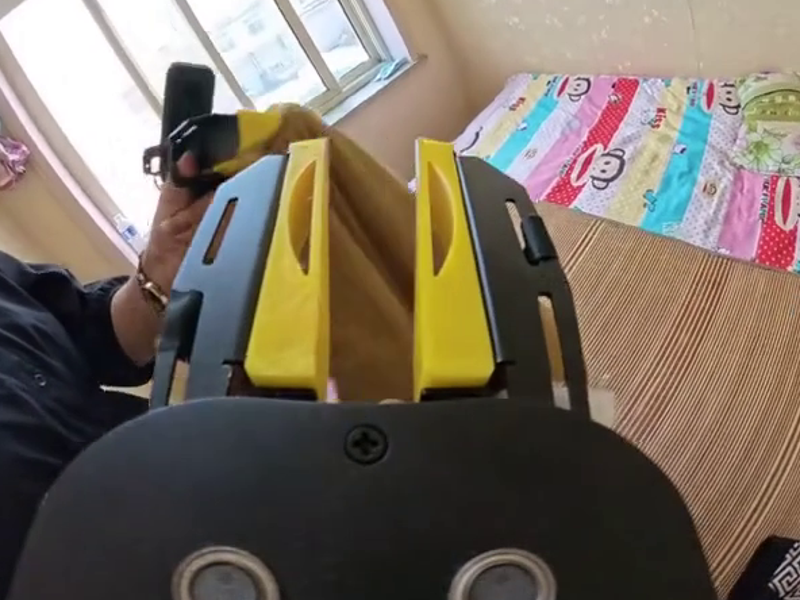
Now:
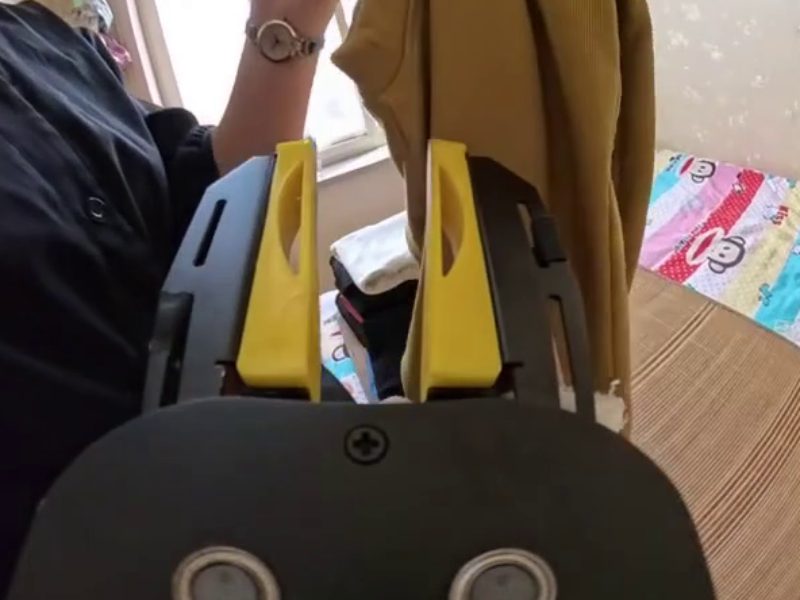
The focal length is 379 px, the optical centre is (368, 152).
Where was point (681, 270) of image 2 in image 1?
[567, 194]
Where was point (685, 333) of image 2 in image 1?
[577, 253]
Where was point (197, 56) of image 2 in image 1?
[92, 122]
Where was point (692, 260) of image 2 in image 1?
[576, 181]
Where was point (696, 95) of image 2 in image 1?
[557, 20]
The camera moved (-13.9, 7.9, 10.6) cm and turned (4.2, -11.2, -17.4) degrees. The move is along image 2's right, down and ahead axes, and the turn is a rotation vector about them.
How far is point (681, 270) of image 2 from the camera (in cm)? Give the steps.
In image 1: (567, 194)
Lens distortion: too large to triangulate
Depth ≈ 80.9 cm
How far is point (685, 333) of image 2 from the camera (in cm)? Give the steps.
In image 1: (577, 253)
Lens distortion: too large to triangulate
Depth ≈ 63.3 cm
